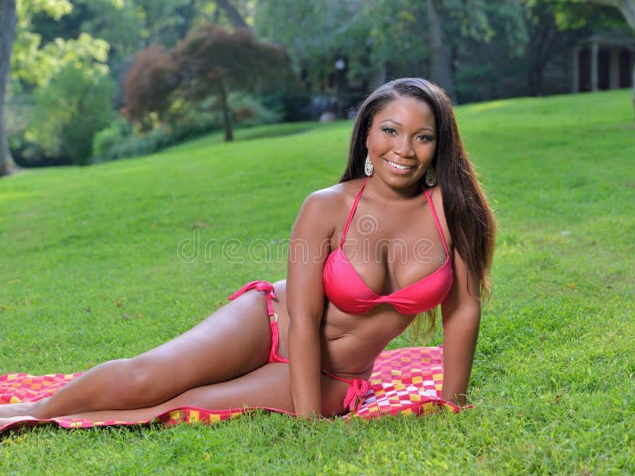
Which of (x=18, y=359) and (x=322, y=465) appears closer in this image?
(x=322, y=465)

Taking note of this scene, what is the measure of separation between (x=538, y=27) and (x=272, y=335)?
91.1 ft

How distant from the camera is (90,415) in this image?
3.46 metres

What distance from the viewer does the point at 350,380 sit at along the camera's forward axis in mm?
3582

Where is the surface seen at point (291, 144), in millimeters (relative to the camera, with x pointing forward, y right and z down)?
(14996, -534, -1891)

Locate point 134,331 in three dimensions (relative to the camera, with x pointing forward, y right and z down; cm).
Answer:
(532, -132, 67)

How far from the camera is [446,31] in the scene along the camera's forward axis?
28.2 m

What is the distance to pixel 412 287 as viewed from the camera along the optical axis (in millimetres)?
3258

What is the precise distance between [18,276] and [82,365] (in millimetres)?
3315

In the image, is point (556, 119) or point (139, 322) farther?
point (556, 119)

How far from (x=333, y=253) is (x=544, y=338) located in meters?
1.75

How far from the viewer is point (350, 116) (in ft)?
14.8

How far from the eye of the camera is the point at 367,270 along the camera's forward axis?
3272 millimetres

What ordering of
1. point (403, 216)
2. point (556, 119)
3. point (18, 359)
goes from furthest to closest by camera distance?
point (556, 119) → point (18, 359) → point (403, 216)

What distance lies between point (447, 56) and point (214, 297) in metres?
21.8

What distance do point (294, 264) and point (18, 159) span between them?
32.5m

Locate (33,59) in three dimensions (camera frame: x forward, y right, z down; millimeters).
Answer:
(25792, -9942, -6259)

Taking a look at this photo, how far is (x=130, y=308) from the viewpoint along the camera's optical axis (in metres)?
5.90

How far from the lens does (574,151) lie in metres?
11.7

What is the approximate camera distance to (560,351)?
400 centimetres

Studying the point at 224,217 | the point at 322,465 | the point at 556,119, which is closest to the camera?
the point at 322,465

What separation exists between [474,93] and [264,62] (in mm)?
9608

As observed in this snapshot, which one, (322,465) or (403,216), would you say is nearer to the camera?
(322,465)
